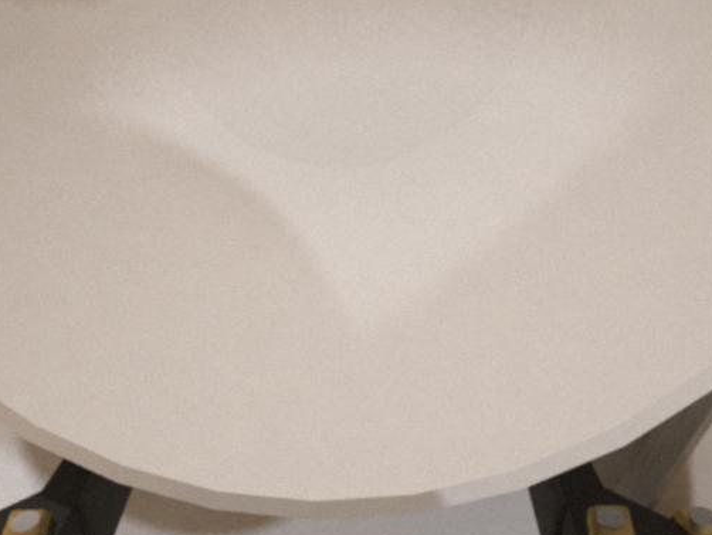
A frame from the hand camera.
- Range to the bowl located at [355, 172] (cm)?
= 15.6
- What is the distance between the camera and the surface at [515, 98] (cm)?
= 14.9
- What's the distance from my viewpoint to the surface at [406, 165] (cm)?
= 15.4
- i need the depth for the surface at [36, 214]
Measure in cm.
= 14.6
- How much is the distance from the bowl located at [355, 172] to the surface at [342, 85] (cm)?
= 1.7
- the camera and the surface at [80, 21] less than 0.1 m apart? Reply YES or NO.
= NO
